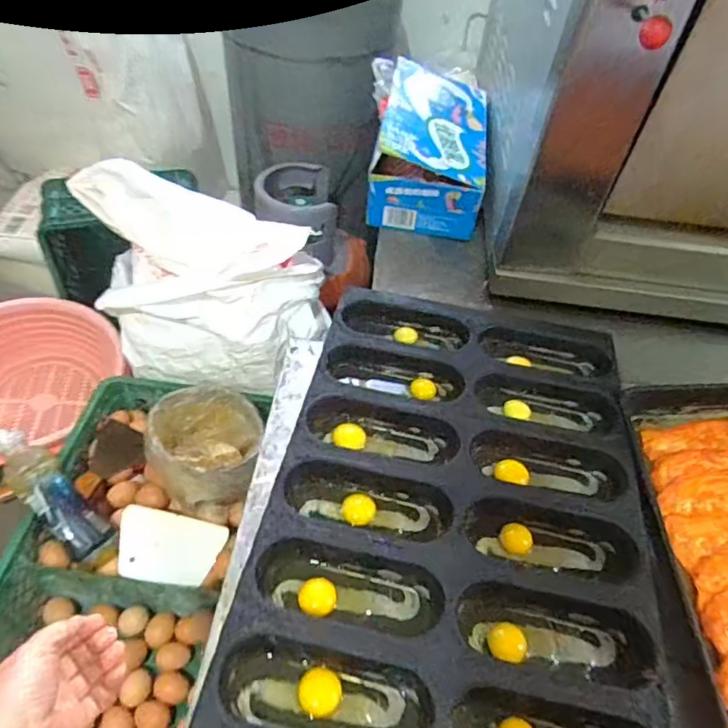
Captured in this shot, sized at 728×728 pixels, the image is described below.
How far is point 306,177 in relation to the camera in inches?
49.25

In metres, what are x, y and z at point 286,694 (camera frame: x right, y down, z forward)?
(-0.070, 0.297, 0.499)

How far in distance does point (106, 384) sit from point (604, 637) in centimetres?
83.7

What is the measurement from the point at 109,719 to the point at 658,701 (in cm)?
69.7

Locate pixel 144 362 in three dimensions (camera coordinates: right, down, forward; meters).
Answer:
(-0.386, -0.002, 0.975)

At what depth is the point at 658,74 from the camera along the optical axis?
668mm

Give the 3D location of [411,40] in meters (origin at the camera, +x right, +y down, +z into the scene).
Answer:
(0.132, -0.905, 1.557)

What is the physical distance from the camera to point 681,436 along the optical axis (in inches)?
28.05

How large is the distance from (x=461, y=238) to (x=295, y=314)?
34.7 centimetres

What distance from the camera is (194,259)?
886mm

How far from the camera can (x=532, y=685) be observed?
50.1 centimetres

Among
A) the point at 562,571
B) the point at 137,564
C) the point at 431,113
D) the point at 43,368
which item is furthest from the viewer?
the point at 43,368

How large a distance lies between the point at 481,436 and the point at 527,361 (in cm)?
15.2

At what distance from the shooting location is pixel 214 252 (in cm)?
89.6

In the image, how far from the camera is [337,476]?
2.068 feet

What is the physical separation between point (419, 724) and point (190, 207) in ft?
2.442

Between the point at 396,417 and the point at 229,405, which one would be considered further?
the point at 229,405

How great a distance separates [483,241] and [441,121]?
0.238m

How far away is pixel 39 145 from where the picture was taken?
6.394 feet

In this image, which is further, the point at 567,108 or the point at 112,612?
the point at 112,612

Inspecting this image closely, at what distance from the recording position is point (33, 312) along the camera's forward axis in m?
1.192

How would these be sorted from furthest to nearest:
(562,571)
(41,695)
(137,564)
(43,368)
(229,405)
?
1. (43,368)
2. (229,405)
3. (137,564)
4. (562,571)
5. (41,695)

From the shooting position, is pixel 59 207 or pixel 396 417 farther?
pixel 59 207
